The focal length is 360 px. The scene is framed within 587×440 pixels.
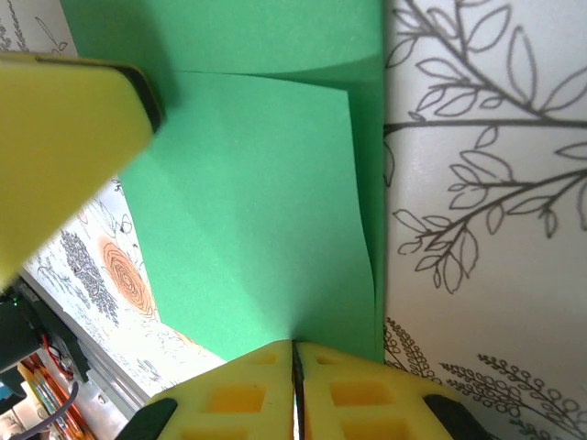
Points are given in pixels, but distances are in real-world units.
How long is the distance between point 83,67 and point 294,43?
3.8 centimetres

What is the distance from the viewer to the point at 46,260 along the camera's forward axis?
0.870 ft

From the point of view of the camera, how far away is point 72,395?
1.371 feet

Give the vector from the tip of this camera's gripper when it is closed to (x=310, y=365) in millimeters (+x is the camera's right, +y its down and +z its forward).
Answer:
(2, -5, -19)

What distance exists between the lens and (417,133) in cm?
5.0

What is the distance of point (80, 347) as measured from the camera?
344mm

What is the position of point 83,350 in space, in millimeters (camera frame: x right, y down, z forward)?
(-201, 124, 335)

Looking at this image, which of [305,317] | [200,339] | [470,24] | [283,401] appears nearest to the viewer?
[470,24]

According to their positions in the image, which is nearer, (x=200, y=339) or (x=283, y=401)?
(x=283, y=401)

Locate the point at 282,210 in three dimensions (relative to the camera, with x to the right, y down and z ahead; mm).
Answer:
(-3, -2, 78)

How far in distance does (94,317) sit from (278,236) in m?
0.215

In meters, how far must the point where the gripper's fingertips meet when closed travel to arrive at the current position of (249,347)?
0.026

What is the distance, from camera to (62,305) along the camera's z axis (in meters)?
0.303

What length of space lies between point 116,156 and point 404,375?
70mm

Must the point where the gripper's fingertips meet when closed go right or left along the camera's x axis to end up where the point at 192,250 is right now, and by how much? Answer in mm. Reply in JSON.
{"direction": "left", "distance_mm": 33}

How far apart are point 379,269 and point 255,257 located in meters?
0.037

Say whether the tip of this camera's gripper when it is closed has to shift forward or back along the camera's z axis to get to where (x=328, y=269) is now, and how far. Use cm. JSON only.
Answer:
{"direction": "back", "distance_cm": 1.7}

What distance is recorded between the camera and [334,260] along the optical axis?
0.242ft

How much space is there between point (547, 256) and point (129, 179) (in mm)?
109

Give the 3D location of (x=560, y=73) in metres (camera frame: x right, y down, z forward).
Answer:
(0.028, -0.015, 0.037)

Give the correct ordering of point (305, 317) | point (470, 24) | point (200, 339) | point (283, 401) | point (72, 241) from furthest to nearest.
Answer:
point (72, 241) → point (200, 339) → point (305, 317) → point (283, 401) → point (470, 24)

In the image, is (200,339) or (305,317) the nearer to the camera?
(305,317)

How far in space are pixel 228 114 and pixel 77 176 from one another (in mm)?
31

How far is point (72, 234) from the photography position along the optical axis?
186 millimetres

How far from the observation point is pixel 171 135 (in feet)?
0.295

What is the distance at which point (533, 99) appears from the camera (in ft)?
0.131
